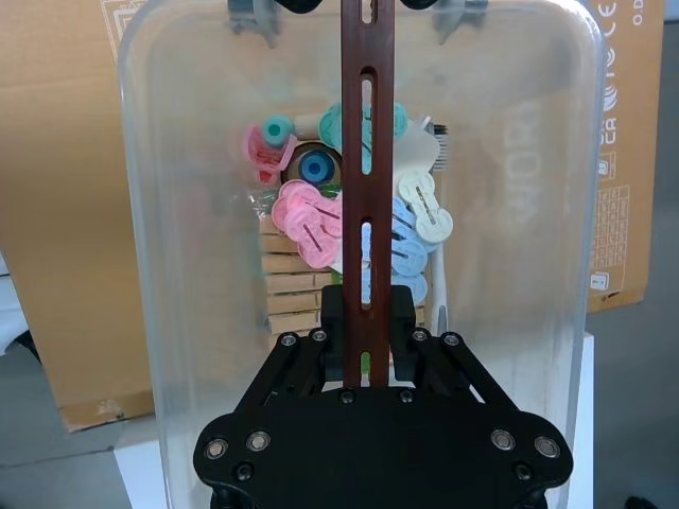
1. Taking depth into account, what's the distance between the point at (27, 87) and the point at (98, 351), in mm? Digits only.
237
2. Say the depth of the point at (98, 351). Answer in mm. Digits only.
393
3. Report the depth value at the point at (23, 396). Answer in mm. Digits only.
872
